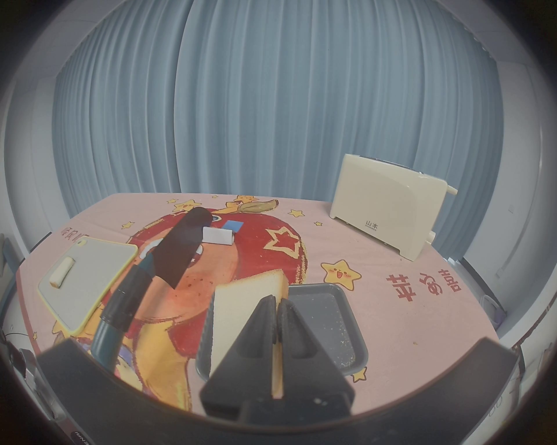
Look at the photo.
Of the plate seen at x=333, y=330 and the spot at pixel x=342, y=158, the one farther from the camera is the spot at pixel x=342, y=158.
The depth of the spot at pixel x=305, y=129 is 0.750 m.
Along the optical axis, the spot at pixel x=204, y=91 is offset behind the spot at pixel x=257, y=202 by 0.226 m.
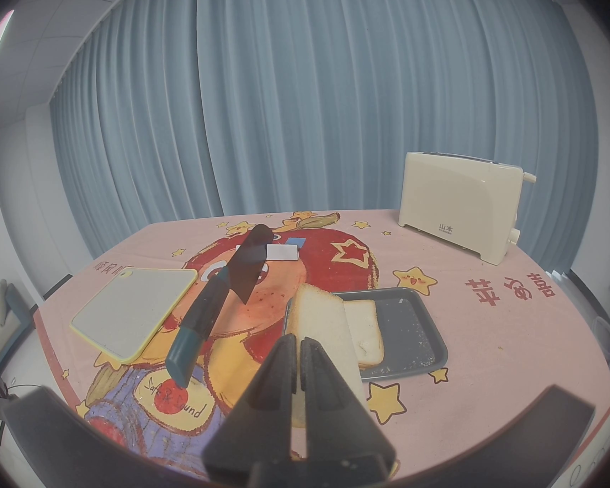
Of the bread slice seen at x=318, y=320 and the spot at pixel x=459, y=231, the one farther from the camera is the spot at pixel x=459, y=231.
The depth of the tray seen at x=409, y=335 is 0.163 m.
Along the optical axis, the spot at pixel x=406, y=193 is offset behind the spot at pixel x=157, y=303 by 0.113 m.
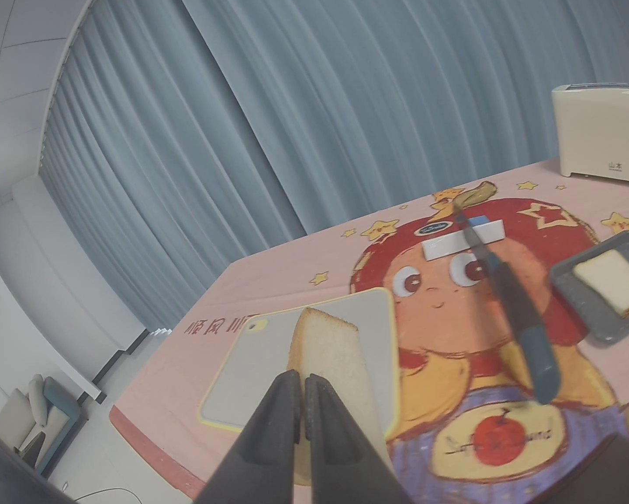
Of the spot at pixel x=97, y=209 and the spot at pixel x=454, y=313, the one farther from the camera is the spot at pixel x=97, y=209.
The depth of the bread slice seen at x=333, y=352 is 0.100 m.
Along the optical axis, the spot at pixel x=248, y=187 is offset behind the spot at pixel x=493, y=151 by 0.371 m.
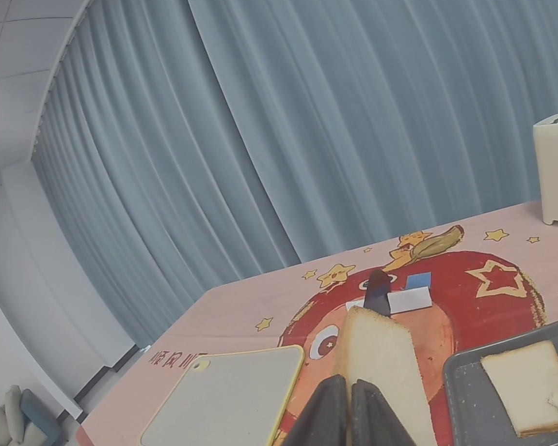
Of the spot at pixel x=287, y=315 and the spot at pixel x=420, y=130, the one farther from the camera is the spot at pixel x=420, y=130.
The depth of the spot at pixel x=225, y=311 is 0.602 m.
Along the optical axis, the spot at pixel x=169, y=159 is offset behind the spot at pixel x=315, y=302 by 1.026 m.
